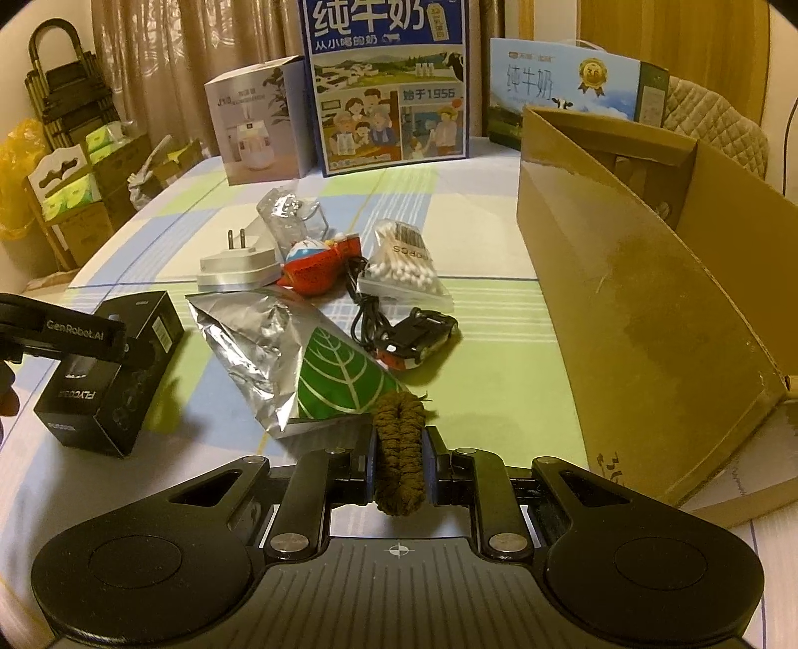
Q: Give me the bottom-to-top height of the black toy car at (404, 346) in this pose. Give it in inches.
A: about 1.0 inches
